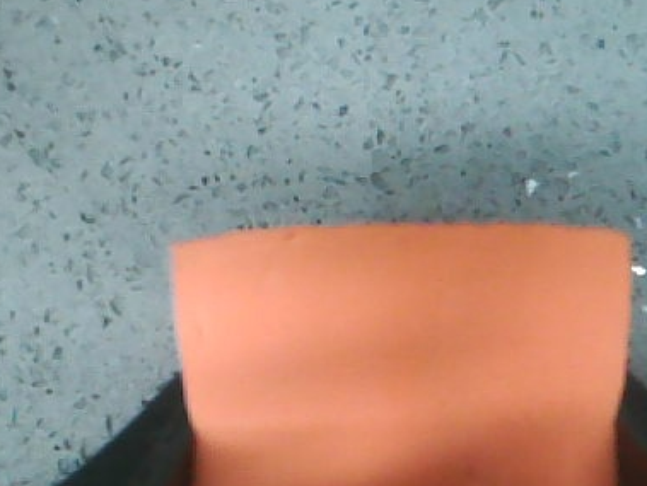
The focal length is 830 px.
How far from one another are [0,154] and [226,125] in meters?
0.045

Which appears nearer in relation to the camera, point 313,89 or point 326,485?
point 326,485

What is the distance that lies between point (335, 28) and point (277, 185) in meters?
0.039

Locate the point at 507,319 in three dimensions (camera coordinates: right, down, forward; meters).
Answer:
(0.022, 0.009, 0.098)

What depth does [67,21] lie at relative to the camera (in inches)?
7.32

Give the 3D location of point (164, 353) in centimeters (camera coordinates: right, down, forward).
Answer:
(-3.0, 2.1, 16.4)

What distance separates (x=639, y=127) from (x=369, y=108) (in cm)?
5.8

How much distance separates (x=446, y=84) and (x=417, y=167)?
0.068 ft

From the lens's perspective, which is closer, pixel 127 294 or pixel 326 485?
pixel 326 485

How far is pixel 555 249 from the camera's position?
99 mm

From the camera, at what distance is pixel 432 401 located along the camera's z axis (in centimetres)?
9.6

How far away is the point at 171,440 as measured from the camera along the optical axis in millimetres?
97

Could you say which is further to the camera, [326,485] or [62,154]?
[62,154]

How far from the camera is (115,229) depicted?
0.172 m

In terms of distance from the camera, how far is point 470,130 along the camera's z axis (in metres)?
0.175

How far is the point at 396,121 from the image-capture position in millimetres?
176

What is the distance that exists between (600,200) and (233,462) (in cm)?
10.4

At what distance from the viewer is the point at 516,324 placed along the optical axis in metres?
0.098

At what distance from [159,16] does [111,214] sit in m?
0.046

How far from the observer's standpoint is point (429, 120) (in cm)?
17.6

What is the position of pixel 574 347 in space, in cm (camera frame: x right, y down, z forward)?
(3.0, 1.2, 9.8)
